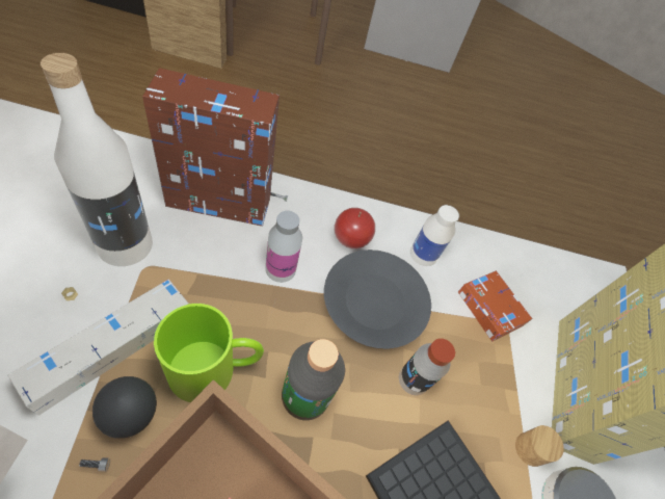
**Tell me the distance between the box near (494, 305) and the ball near (124, 406). Report lengths in meters. No need to be exact. Answer in a sentence.**
Taking depth into account, the box near (494, 305) and the ball near (124, 406) are 0.51 m apart.

**The cylinder near (539, 446) — depth? Report lengths in meters. No need to be exact. Answer in a sentence.**
The camera is separated from the cylinder near (539, 446) by 0.57 m.

**Measured from the camera, is the box near (494, 305) farther than point (369, 36)?**
no

**Checking: how far is the plate near (377, 298) from my camera right now? Report lengths in meters. No need to be exact. Answer in a sentence.**
Judging by eye, the plate near (377, 298) is 0.69 m from the camera.

